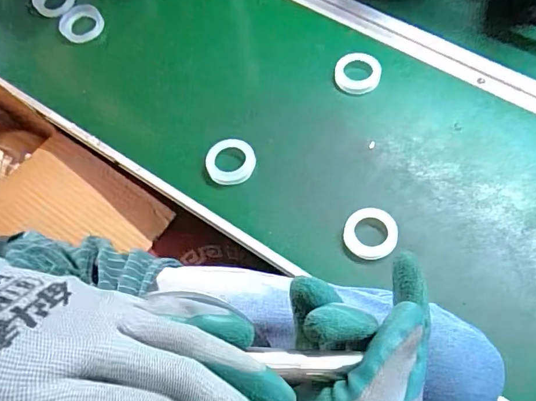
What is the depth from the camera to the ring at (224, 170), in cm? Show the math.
Opposite edges: (203, 163), (256, 163)
Real size across the line of sight ~ 6.2 cm
Size in the image = 256 - 203 = 53 px
Focal length ~ 450 px
Depth = focal length * real size / size in the image = 450 * 6.2 / 53 = 52.6 cm
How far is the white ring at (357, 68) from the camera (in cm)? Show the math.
Opposite edges: (333, 73), (382, 73)
Real size across the line of sight ~ 6.2 cm
Size in the image = 382 - 333 = 49 px
Depth = focal length * real size / size in the image = 450 * 6.2 / 49 = 56.9 cm
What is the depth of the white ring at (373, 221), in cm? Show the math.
Opposite edges: (342, 234), (398, 234)
Real size across the line of sight ~ 6.2 cm
Size in the image = 398 - 342 = 56 px
Depth = focal length * real size / size in the image = 450 * 6.2 / 56 = 49.8 cm
